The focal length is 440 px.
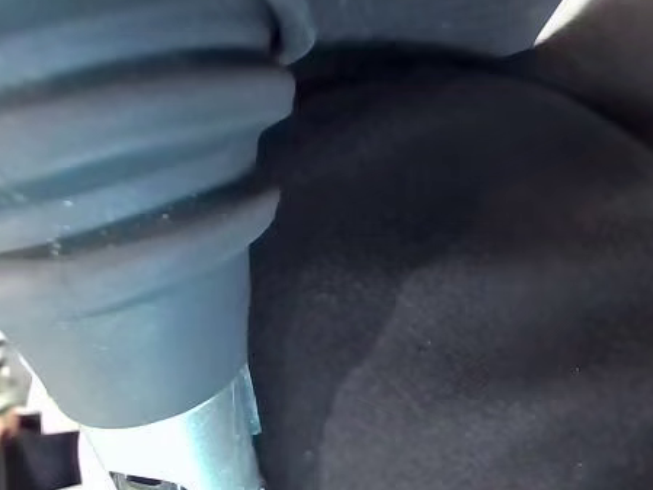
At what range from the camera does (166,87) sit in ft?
0.297

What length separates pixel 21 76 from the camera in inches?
3.25

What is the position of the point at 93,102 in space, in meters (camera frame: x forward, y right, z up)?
(0.084, -0.044, 0.027)

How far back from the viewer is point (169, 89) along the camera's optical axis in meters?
0.091

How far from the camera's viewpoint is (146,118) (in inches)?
3.44

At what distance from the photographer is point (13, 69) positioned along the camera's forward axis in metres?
0.082

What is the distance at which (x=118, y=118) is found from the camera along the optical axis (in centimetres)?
8.5

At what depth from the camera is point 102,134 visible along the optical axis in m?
0.084

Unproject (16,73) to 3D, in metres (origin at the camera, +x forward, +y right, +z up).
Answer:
(0.082, -0.059, 0.033)

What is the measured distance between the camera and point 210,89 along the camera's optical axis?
3.78 inches

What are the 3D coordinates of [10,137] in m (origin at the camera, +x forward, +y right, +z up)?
(0.080, -0.059, 0.020)

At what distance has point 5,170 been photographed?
0.081 m
